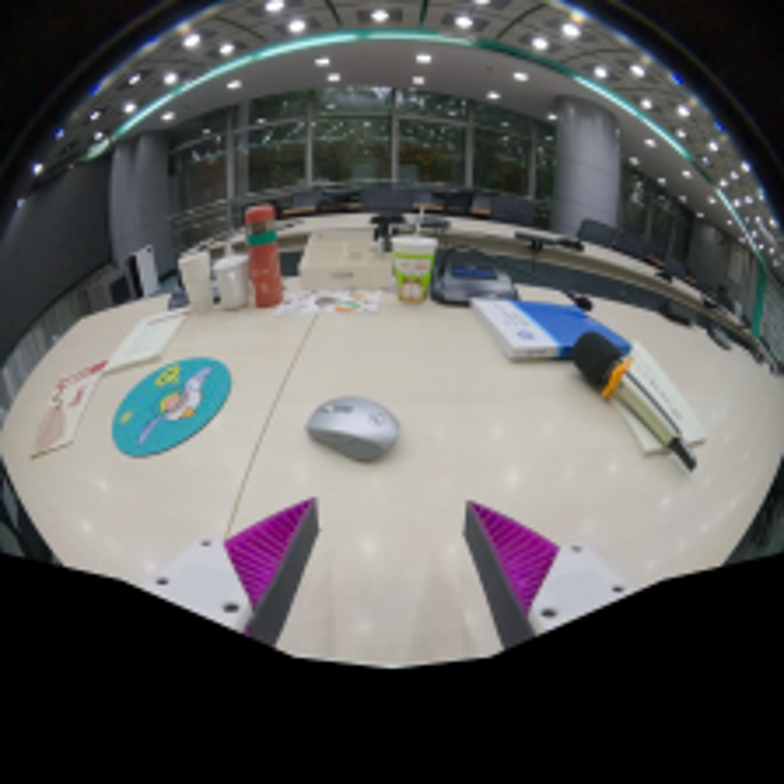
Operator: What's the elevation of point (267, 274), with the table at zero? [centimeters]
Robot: 7.6 centimeters.
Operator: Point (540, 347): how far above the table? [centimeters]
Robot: 2.5 centimeters.
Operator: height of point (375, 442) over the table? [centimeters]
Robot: 2.7 centimeters.
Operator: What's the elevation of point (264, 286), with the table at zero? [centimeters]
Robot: 5.0 centimeters.
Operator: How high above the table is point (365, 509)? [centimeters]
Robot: 0.0 centimeters.
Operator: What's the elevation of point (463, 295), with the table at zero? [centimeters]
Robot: 2.2 centimeters.
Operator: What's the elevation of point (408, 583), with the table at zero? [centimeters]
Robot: 0.0 centimeters.
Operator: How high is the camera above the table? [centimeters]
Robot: 24.1 centimeters.
